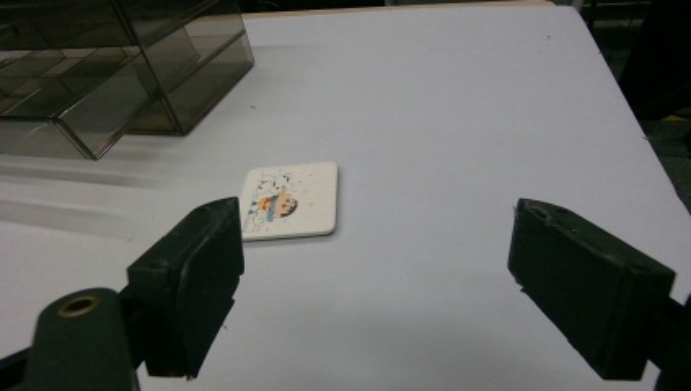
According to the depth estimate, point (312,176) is 21 centimeters from the camera.
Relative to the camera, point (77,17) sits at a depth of 23 centimeters.
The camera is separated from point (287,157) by 24 centimeters.
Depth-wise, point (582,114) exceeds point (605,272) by 17 centimeters.
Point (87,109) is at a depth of 20 centimeters.
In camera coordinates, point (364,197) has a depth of 20 centimeters.
